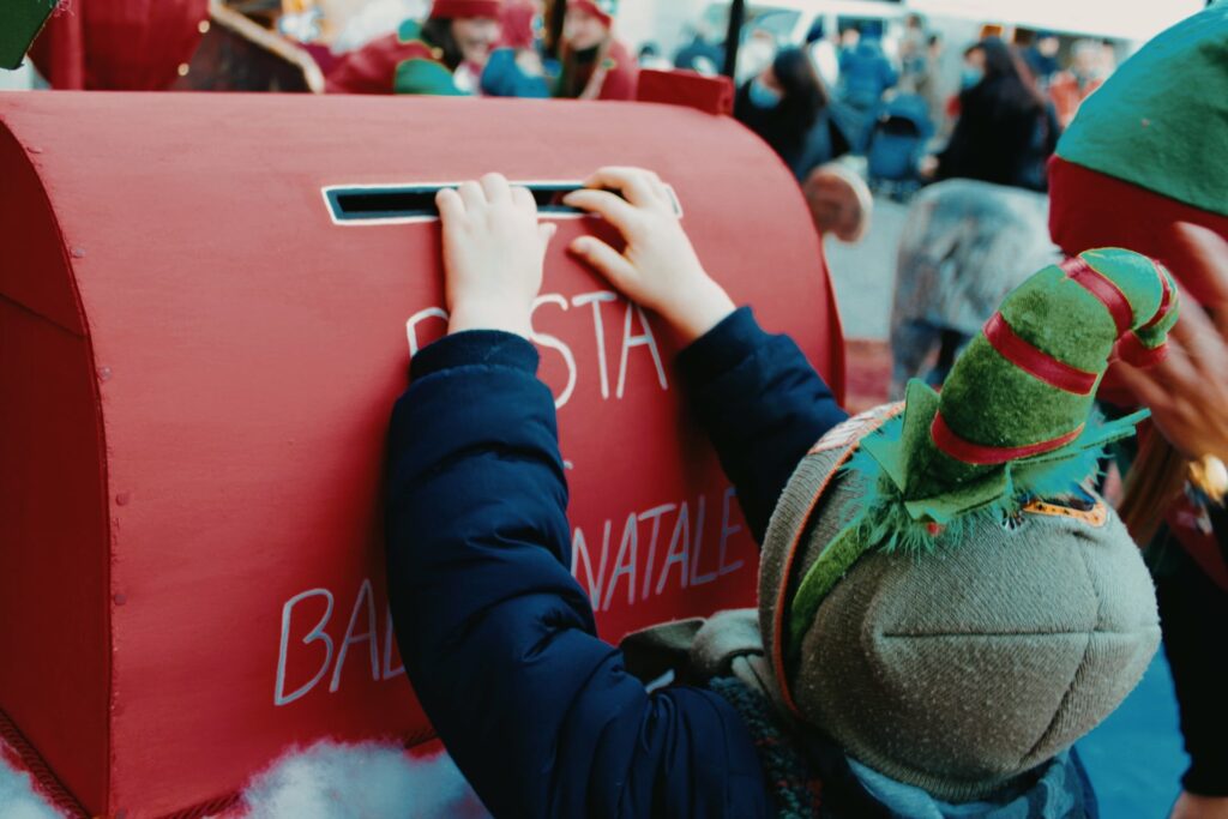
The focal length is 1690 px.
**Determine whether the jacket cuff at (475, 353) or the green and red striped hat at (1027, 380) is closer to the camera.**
The green and red striped hat.

